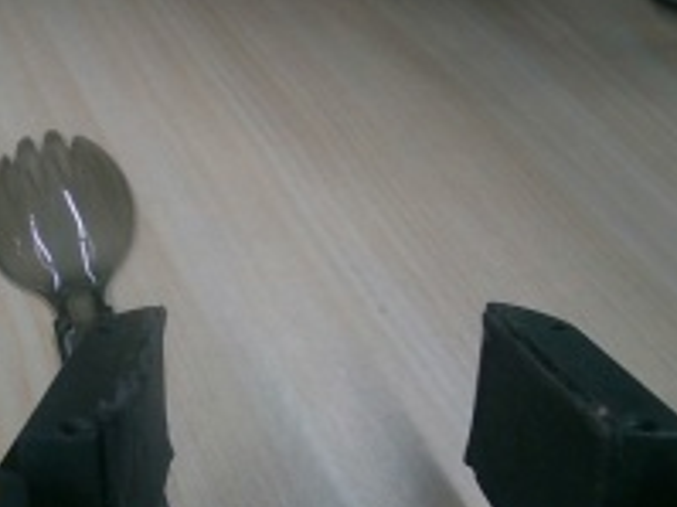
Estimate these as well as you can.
Depth reading at pixel (416, 219)? 15.8 cm
Tell me how far it is between the spork located at (59, 226) and pixel (273, 66). 6.8 cm
Do you think the spork located at (59, 226) or pixel (270, 49) is closer to the camera? the spork located at (59, 226)
